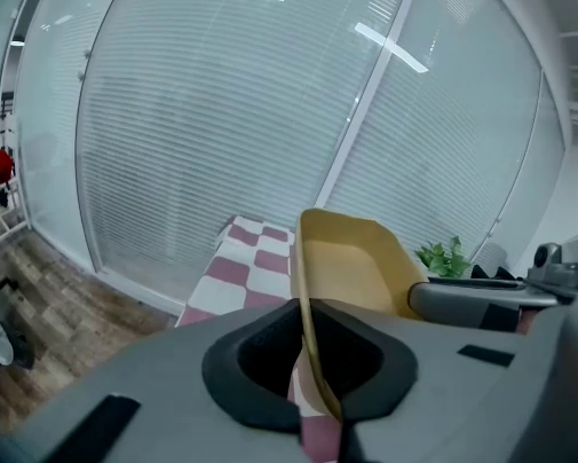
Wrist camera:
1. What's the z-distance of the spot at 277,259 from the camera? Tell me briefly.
Maybe 43 cm.
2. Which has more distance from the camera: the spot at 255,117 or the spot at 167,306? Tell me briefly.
Probably the spot at 167,306.
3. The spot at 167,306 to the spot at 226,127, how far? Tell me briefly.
Straight line: 93 cm.
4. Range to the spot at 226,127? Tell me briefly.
Somewhere near 45 cm.
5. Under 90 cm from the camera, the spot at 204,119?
yes
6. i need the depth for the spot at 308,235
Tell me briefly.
Close to 17 cm.
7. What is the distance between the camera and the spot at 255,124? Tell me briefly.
About 45 cm.
